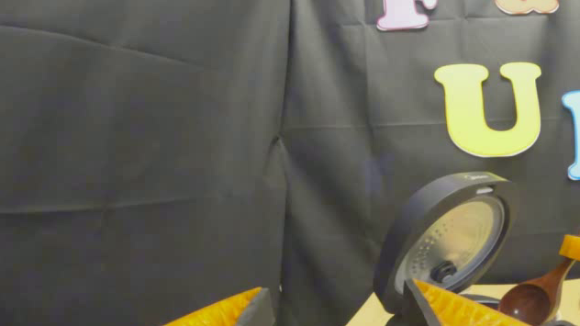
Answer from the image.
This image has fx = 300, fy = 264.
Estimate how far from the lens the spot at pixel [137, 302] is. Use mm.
584mm.
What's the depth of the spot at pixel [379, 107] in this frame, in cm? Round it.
90cm.
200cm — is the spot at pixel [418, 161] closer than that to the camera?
Yep.
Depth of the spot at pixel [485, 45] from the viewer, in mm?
736mm.
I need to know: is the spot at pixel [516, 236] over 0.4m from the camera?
Yep.
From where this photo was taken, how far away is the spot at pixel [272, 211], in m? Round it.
1.00m.
